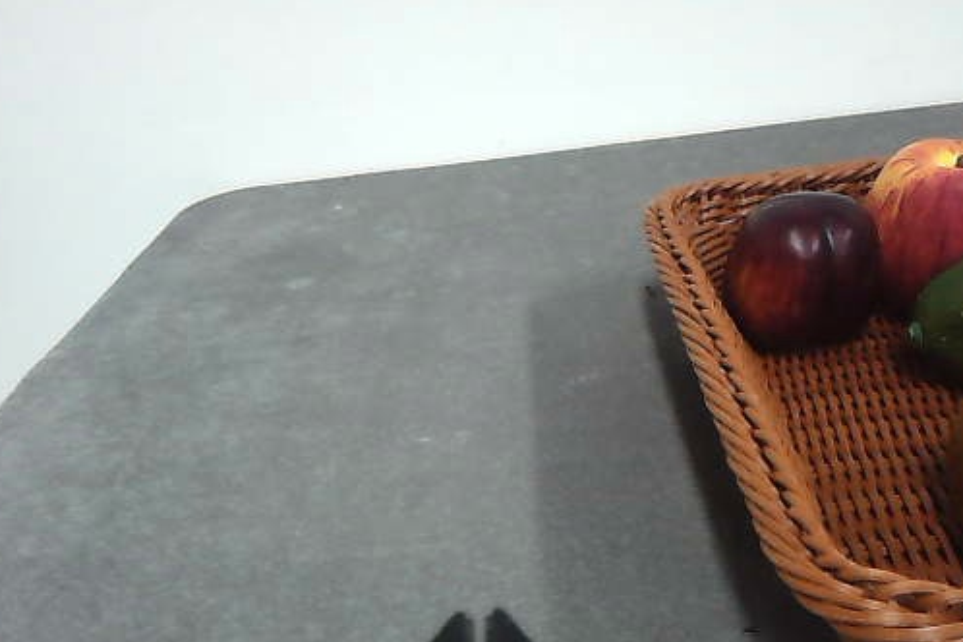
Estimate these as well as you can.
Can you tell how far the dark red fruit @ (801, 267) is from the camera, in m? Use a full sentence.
In camera coordinates, the dark red fruit @ (801, 267) has a depth of 0.348 m.

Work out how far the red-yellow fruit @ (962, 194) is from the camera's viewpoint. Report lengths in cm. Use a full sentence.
Relative to the camera, the red-yellow fruit @ (962, 194) sits at a depth of 34.3 cm.

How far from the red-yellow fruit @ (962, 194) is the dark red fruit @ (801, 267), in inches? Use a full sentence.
The red-yellow fruit @ (962, 194) lies at a distance from the dark red fruit @ (801, 267) of about 2.6 in.

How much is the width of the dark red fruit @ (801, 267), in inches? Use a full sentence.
The real width of the dark red fruit @ (801, 267) is roughly 2.4 in.

